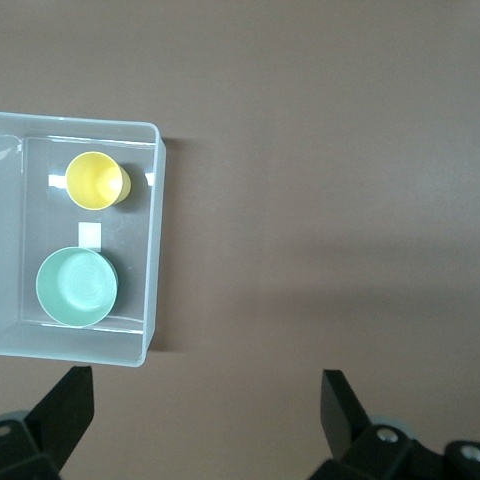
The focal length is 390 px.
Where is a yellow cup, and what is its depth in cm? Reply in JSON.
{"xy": [97, 182], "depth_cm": 58.9}
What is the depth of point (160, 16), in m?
0.573
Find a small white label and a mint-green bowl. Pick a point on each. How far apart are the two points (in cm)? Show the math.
Small white label: at (88, 230), depth ≈ 60.4 cm
Mint-green bowl: at (75, 277), depth ≈ 60.9 cm
Gap across the image ≈ 7.7 cm
Depth gap = 60.9 - 60.4 = 0.5 cm
Straight-line distance = √(gap across the image² + depth gap²) = √(7.7² + 0.5²) = 7.7 cm
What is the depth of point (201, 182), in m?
0.594
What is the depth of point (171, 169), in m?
0.593
